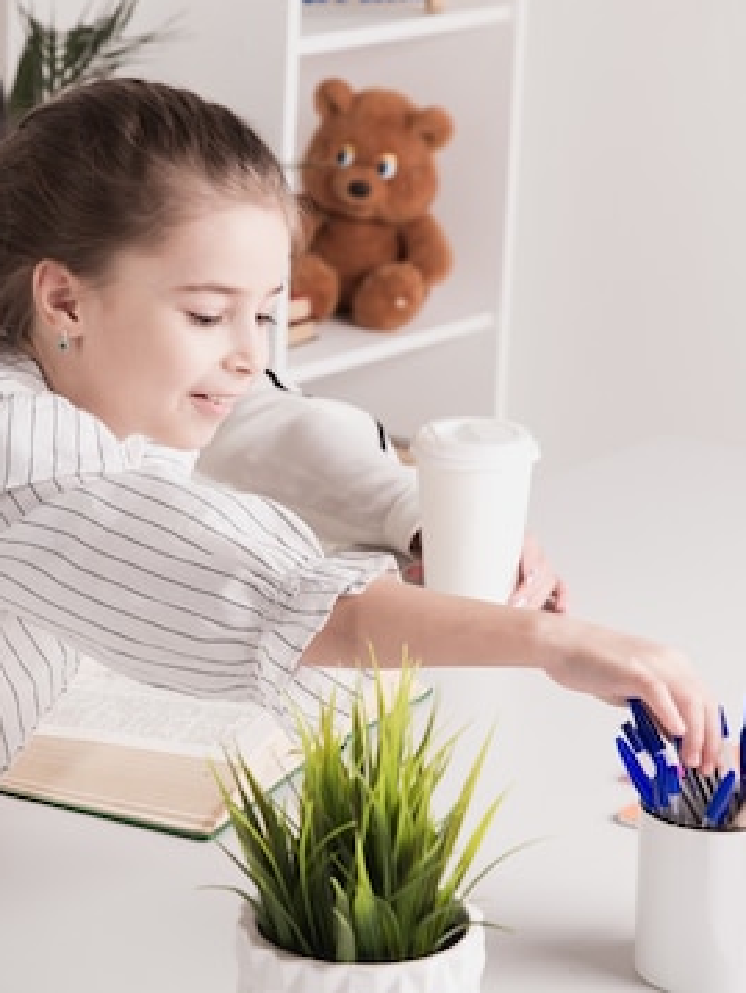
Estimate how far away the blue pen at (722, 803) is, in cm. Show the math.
Opposite edges: (734, 770), (711, 828)
Physical size across the view: about 3.5 cm
Size in the image = sqrt((734 - 711)^2 + (828 - 770)^2) = 62 px
Focal length: about 2550 px
Distance = focal length * physical size / size in the image = 2550 * 3.5 / 62 = 144.0 cm
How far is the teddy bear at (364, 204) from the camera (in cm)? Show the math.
Opposite edges: (383, 88), (368, 329)
Physical size across the view: about 35.1 cm
Size in the image = sqrt((383 - 368)^2 + (329 - 88)^2) = 241 px
Distance = focal length * physical size / size in the image = 2550 * 35.1 / 241 = 371.4 cm
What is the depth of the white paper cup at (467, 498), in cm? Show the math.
Opposite edges: (478, 416), (478, 600)
Physical size across the view: about 14.3 cm
Size in the image = 600 - 416 = 184 px
Distance = focal length * physical size / size in the image = 2550 * 14.3 / 184 = 198.2 cm
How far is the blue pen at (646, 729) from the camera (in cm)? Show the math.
Opposite edges: (632, 698), (658, 751)
Physical size across the view: about 3.3 cm
Size in the image = sqrt((658 - 632)^2 + (751 - 698)^2) = 59 px
Distance = focal length * physical size / size in the image = 2550 * 3.3 / 59 = 142.6 cm
